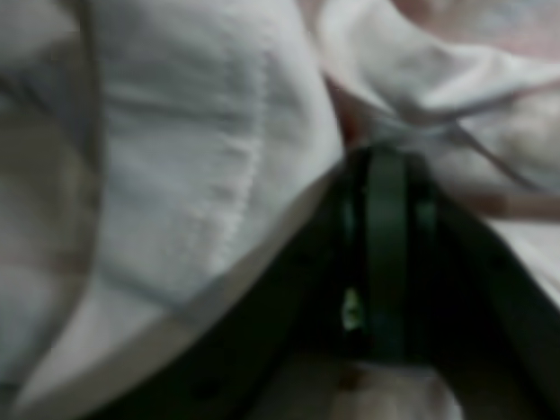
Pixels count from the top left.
What is the direct line distance between the surface at (x=400, y=66) and the surface at (x=302, y=293) (metres)?
I get 0.059 m.
Let me check the distance from the surface at (x=307, y=280) to the surface at (x=469, y=95). I need it in metres.
Straight line: 0.058 m.
Tell me if the surface at (x=420, y=2) is beyond 0.2 m from the camera.
Nope
